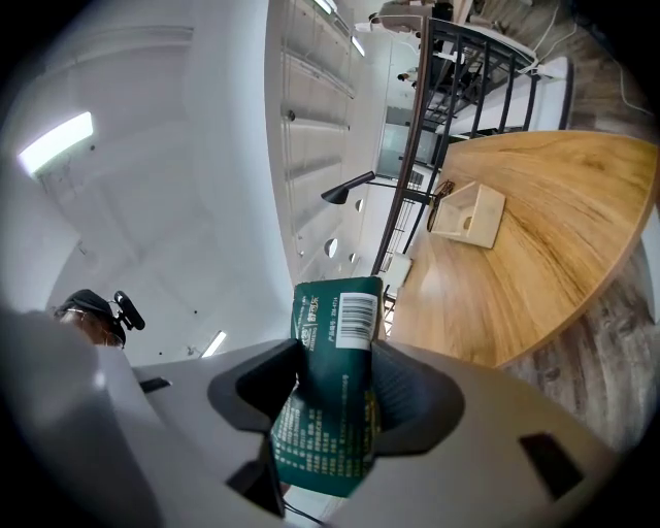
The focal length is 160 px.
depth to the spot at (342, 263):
25.0ft
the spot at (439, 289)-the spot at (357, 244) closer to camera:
the spot at (439, 289)
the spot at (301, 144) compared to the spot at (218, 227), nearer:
the spot at (218, 227)
